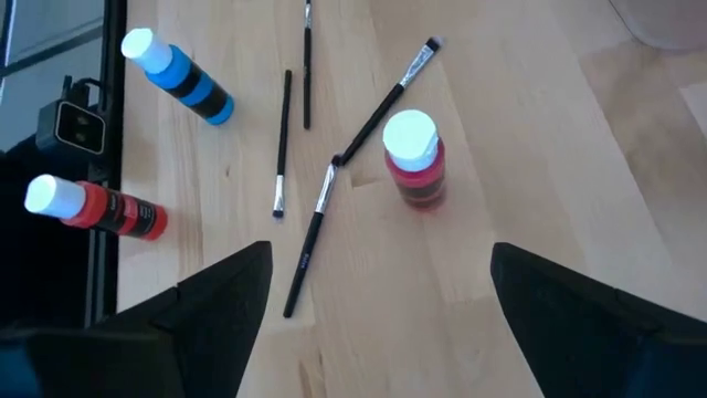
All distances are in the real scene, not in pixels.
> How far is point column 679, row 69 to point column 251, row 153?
Approximately 330mm
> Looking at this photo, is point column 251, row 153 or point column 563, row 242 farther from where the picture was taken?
Point column 251, row 153
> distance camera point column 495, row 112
Approximately 273mm
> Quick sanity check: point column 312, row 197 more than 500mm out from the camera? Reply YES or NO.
NO
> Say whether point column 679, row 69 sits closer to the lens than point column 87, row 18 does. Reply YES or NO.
YES
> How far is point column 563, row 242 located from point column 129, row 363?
Approximately 254mm
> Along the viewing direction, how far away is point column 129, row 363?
Approximately 49mm
